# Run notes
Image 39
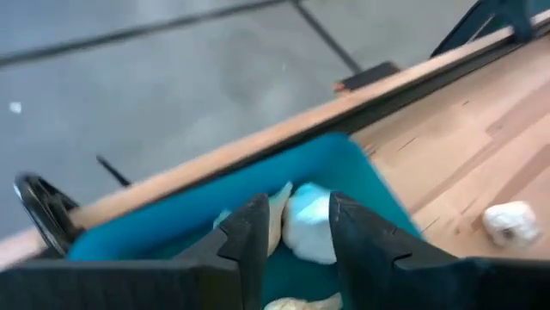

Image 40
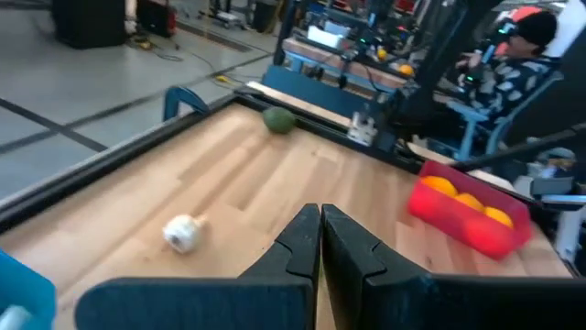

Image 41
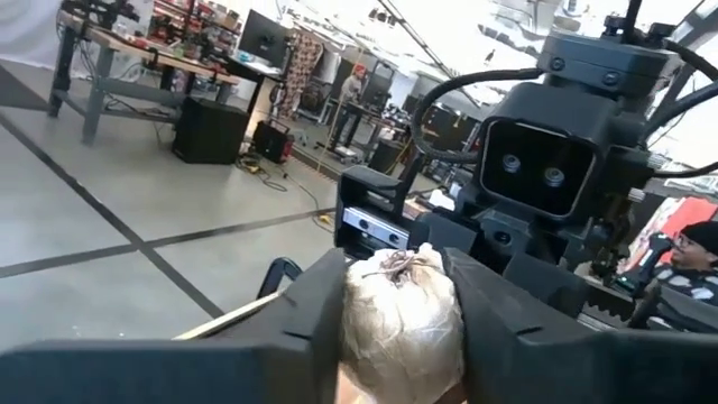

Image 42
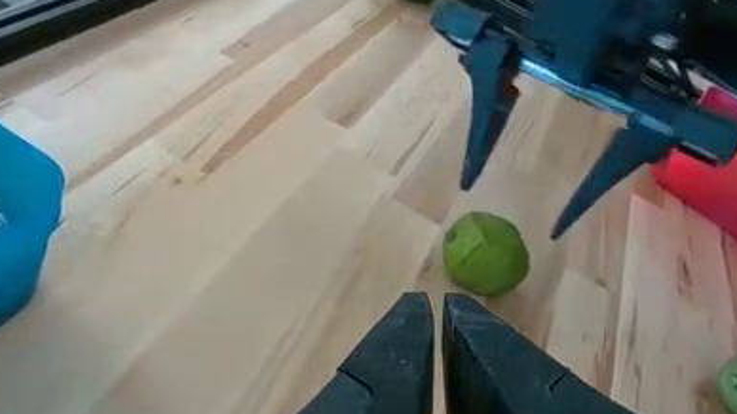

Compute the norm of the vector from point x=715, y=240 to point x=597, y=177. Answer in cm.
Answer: 25.1 cm
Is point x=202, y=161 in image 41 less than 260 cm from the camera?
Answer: no
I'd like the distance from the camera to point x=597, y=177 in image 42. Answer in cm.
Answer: 33.7 cm
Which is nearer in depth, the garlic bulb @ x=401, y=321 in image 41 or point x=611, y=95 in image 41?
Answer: the garlic bulb @ x=401, y=321 in image 41
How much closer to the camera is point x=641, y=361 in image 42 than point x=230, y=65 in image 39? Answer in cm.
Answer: 111.4 cm
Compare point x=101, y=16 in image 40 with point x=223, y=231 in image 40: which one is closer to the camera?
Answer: point x=223, y=231 in image 40
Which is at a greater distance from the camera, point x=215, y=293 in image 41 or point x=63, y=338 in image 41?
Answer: point x=215, y=293 in image 41
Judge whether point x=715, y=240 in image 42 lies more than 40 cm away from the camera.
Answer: yes
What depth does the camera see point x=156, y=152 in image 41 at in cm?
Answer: 337.9 cm
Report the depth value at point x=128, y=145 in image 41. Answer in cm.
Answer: 326.1 cm
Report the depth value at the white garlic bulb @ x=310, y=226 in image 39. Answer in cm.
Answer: 18.6 cm
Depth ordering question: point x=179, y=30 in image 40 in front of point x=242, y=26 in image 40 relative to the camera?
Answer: yes
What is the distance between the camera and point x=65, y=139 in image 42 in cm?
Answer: 34.6 cm
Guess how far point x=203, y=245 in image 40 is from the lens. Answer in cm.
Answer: 34.9 cm
